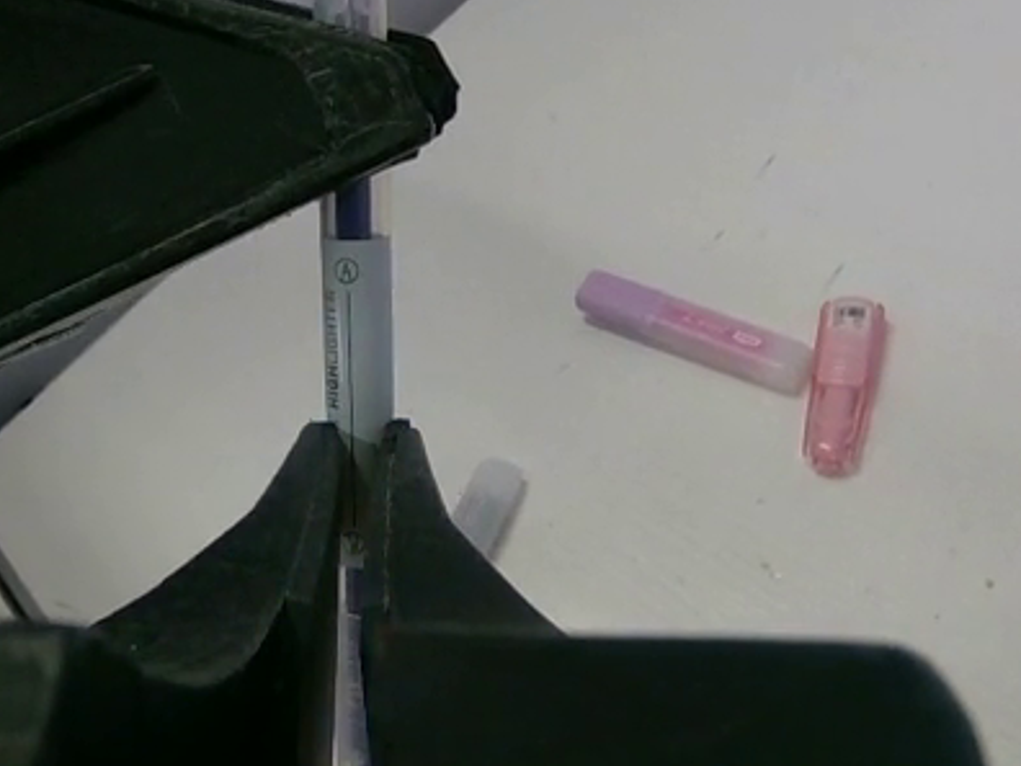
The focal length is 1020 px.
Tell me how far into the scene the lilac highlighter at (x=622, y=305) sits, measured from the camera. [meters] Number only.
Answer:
0.492
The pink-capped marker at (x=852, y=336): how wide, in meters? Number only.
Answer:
0.026
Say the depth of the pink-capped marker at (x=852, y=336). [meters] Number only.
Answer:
0.437
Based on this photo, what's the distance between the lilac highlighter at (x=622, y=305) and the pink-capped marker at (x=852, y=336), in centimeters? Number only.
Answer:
10.5
